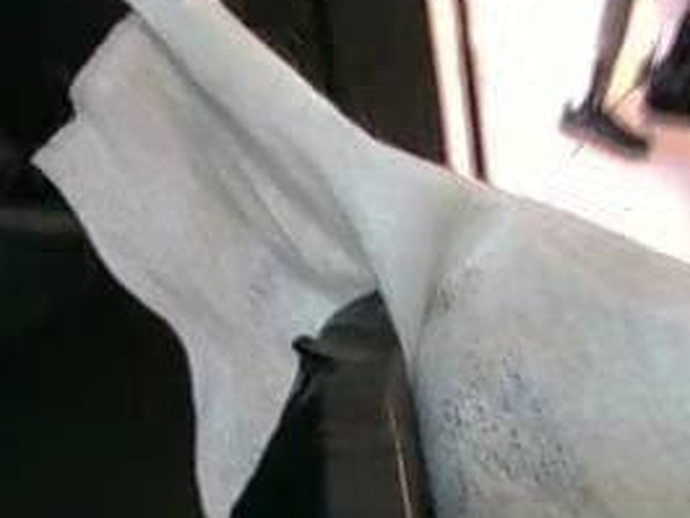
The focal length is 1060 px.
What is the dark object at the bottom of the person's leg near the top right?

A shoe

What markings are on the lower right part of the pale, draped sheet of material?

Small dark specks

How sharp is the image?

The image is soft and blurry, with little fine detail.

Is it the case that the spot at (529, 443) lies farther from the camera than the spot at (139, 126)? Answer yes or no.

no

